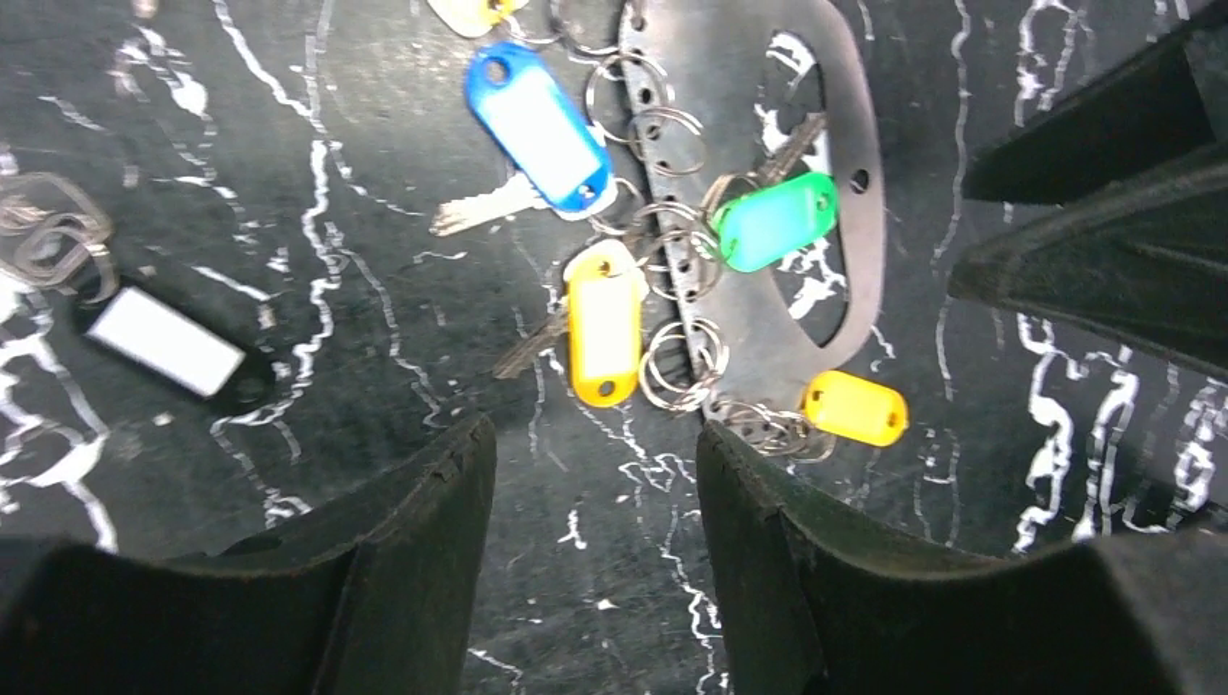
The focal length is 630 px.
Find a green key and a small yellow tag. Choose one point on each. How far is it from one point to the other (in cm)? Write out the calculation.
Green key: pixel (769, 223), depth ≈ 19.3 cm
Small yellow tag: pixel (855, 409), depth ≈ 22.9 cm
Offset across the image ≈ 7.3 cm
Depth offset = 22.9 - 19.3 = 3.6 cm
Total distance = sqrt(offset across the image^2 + depth offset^2) = sqrt(7.3^2 + 3.6^2) = 8.1 cm
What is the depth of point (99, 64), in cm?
13.8
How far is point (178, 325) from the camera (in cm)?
15.5
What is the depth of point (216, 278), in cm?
15.7
